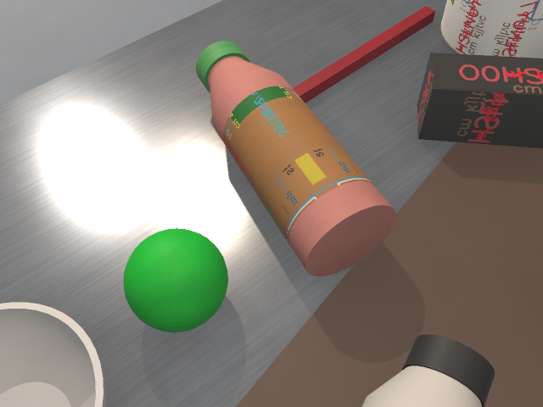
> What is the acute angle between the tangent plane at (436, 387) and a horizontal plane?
28 degrees
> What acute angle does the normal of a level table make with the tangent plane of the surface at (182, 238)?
61 degrees
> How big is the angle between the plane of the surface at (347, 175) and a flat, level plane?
21 degrees
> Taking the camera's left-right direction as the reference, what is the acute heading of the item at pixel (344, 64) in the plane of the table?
40 degrees
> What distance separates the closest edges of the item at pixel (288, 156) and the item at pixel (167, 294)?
1.1 inches
